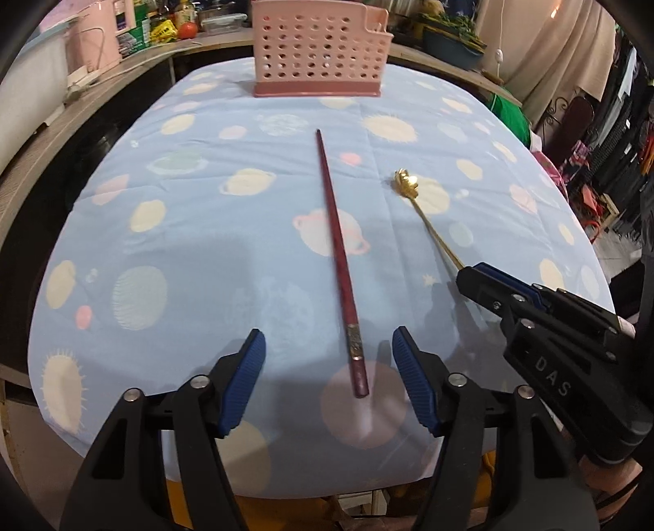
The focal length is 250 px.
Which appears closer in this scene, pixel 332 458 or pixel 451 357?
pixel 332 458

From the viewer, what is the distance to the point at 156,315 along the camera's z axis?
127 millimetres

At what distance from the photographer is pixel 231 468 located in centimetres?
9.1

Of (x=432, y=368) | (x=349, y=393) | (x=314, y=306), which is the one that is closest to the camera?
(x=432, y=368)

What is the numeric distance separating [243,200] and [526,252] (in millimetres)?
257

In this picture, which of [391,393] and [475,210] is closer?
[391,393]

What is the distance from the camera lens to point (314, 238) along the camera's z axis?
16.7 centimetres

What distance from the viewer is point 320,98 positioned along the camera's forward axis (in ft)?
0.916

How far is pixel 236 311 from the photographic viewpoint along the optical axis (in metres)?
0.136

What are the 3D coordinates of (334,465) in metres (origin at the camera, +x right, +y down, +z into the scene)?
(0.003, 0.103, 0.099)

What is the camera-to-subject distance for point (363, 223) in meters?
0.178

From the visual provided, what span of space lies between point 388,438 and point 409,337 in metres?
0.060

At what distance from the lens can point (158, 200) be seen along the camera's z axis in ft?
0.560

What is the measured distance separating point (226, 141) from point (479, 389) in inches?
10.65

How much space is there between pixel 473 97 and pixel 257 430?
0.721 meters

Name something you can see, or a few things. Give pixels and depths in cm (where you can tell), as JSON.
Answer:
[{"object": "pink perforated utensil holder", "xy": [314, 44]}, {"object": "dark red chopstick", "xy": [337, 253], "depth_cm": 16.0}, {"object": "blue planet-print cloth", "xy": [184, 228], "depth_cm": 16.0}, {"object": "spoon", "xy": [429, 225], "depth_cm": 18.4}]

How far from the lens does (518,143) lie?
0.332m

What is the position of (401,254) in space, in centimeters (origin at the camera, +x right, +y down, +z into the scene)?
(5.0, -0.7, 16.8)
